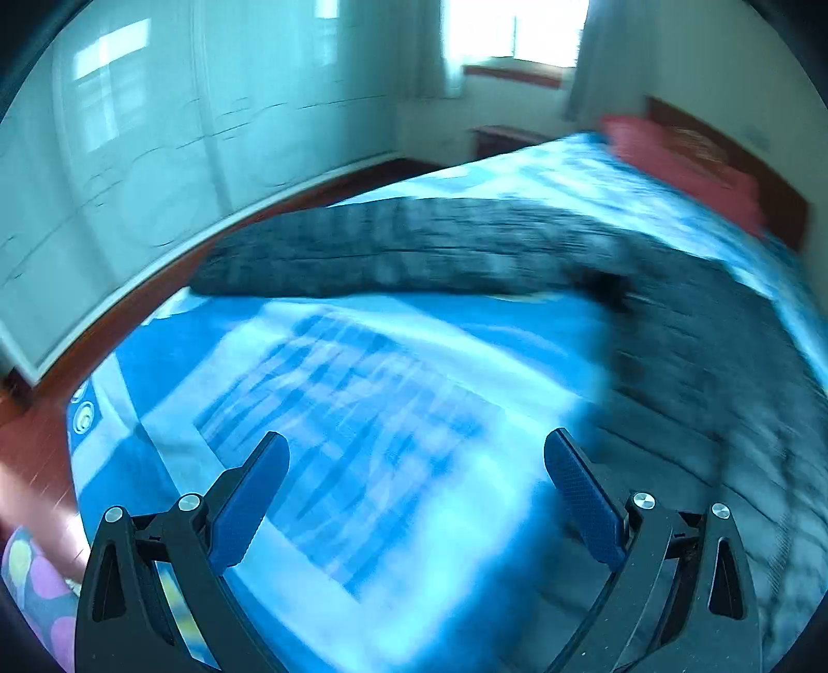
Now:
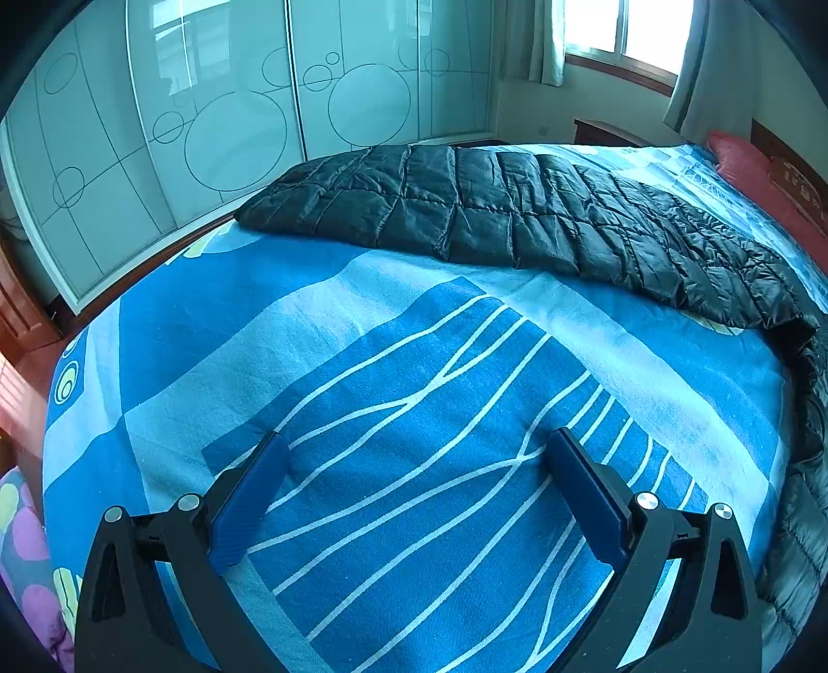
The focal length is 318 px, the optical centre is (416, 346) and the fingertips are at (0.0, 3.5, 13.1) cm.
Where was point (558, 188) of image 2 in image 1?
[400, 226]
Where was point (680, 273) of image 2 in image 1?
[481, 268]
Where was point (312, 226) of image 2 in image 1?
[238, 288]
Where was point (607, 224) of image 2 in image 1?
[426, 248]
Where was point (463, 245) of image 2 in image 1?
[329, 285]
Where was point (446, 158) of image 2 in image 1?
[324, 222]
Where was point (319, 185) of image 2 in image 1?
[240, 258]
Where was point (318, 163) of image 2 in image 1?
[238, 235]
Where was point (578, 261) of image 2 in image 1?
[398, 280]
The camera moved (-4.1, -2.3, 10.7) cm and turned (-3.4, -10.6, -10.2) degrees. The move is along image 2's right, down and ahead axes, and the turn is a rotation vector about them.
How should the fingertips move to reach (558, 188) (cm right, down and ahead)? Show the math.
Match in image 1: (400, 226)
Lens distortion: too large to triangulate
Depth by eye ≈ 19.1 cm
Right of the camera ≈ 10.2 cm
Down from the camera ≈ -11.4 cm
Offset = (right, down, depth) - fingertips = (10.2, -11.4, 19.1) - (0.0, 3.5, 13.1) = (10.2, -14.9, 6.0) cm
Would the fingertips close on that exact spot? no
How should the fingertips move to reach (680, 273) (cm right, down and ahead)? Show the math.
Match in image 1: (481, 268)
Lens distortion: too large to triangulate
Depth by eye ≈ 13.9 cm
Right of the camera ≈ 15.9 cm
Down from the camera ≈ -4.4 cm
Offset = (right, down, depth) - fingertips = (15.9, -4.4, 13.9) - (0.0, 3.5, 13.1) = (15.9, -7.9, 0.8) cm
Would the fingertips close on that exact spot? no
